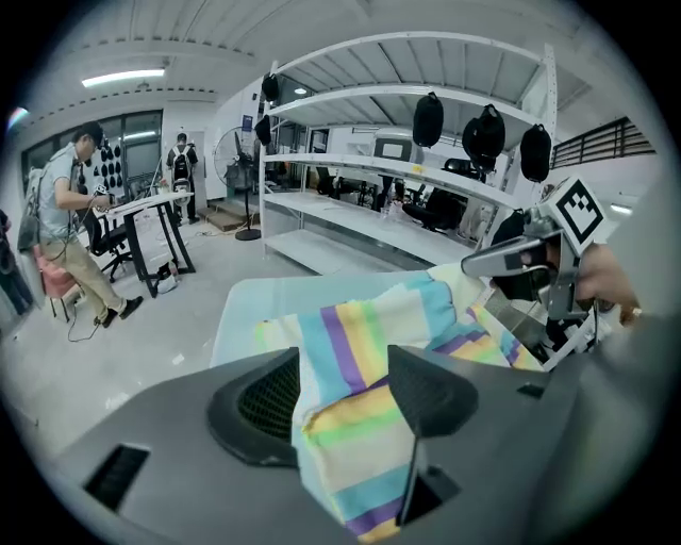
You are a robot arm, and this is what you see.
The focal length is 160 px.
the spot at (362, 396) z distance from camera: 0.18 metres
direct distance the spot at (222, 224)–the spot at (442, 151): 6.41 metres
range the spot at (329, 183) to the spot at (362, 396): 2.75 metres
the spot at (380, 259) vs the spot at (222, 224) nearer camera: The spot at (380, 259)
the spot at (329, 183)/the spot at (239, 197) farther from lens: The spot at (239, 197)
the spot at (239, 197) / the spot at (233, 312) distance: 4.13 metres
